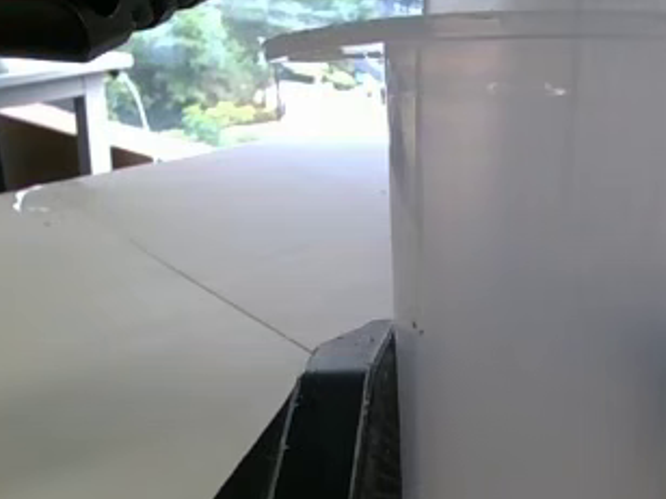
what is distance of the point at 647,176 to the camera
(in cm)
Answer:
~7.2 cm
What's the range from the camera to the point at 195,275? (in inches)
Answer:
~19.2 in
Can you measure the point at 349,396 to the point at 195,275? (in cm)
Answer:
~41.6 cm
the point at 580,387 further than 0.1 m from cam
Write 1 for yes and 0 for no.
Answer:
0
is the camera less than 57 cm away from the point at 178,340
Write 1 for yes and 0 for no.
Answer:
1
